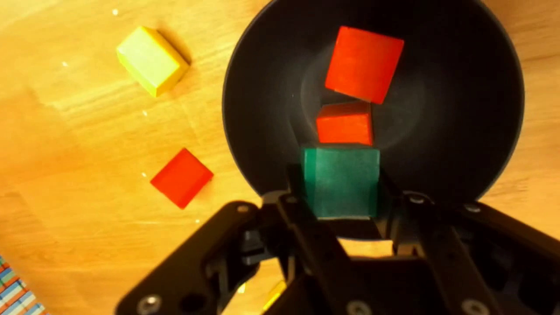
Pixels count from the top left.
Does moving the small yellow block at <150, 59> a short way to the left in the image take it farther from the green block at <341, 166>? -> Yes
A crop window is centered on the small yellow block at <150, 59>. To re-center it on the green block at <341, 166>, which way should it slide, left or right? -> Right
